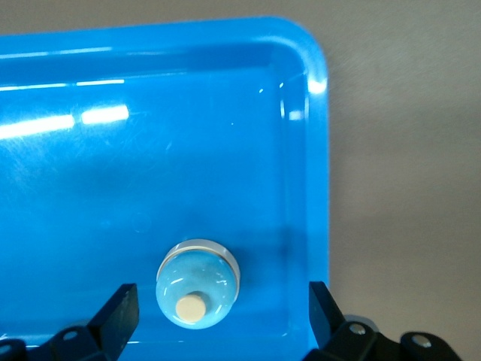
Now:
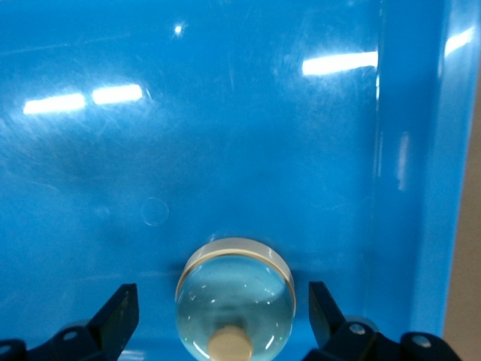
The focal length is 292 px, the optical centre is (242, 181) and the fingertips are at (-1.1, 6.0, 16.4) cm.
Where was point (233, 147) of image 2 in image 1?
[194, 171]
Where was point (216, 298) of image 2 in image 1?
[183, 278]
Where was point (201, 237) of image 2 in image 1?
[173, 239]
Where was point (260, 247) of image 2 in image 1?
[214, 244]
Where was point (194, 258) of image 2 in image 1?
[168, 254]
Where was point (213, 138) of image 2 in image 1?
[180, 164]
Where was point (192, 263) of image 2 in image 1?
[167, 257]
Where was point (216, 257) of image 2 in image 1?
[183, 252]
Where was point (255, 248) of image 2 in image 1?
[211, 245]
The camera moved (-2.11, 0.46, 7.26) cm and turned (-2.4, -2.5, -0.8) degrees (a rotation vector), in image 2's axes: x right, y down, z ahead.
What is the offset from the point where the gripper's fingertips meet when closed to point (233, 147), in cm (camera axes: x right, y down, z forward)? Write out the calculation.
Match in image 1: (194, 171)
Lens distortion: small
Without the rotation = (194, 171) rotated by (2.4, 2.5, 0.8) degrees = (207, 158)
Shift in x = 207 - 233 = -26 px
Pixels from centre = 207 - 242 = -35 px
Depth = (focal length · move right - pixels from centre · move ahead) / shift = (292 · (-2.11) - (-35) · 7.26) / (-26) = (-616.12 - (-254.1)) / (-26) = -362.02 / (-26) = 13.9 cm
Right of the camera = (x - centre x) · depth / focal length = (233 - 242) · 13.9 / 292 = -0.4 cm
Down from the camera = (y - centre y) · depth / focal length = (147 - 181) · 13.9 / 292 = -1.6 cm
From the fingertips = (right, down, depth) - fingertips = (-0.4, -1.6, 13.9) - (-1.1, 6.0, 16.4) = (0.7, -7.6, -2.5) cm
Between the fingers? no
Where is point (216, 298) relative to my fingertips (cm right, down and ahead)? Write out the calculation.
Match in image 1: (183, 278)
Lens distortion: small
Without the rotation = (183, 278) rotated by (2.4, 2.5, 0.8) degrees = (196, 263)
Shift in y = 263 - 298 = -35 px
Pixels from centre = 263 - 181 = 82 px
Depth = (focal length · move down - pixels from centre · move ahead) / shift = (292 · 0.46 - 82 · 7.26) / (-35) = (134.32 - 595.32) / (-35) = -461 / (-35) = 13.2 cm
Right of the camera = (x - centre x) · depth / focal length = (216 - 242) · 13.2 / 292 = -1.2 cm
Down from the camera = (y - centre y) · depth / focal length = (298 - 181) · 13.2 / 292 = 5.3 cm
From the fingertips = (right, down, depth) - fingertips = (-1.2, 5.3, 13.2) - (-1.1, 6.0, 16.4) = (-0.1, -0.7, -3.2) cm
Between the fingers? maybe
